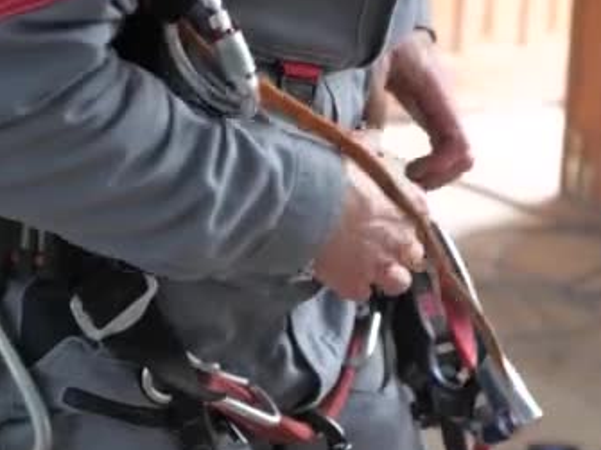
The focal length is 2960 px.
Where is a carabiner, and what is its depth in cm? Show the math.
Position in the image: (228, 404)
Edges: (140, 373), (282, 415)
Size in the image = sqrt((282 - 140)^2 + (415 - 373)^2) = 148 px
Physical size: about 11.8 cm
Distance from the camera = focal length * physical size / size in the image = 2960 * 11.8 / 148 = 236.0 cm
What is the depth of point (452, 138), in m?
2.627
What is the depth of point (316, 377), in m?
2.447
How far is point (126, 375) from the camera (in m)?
2.330
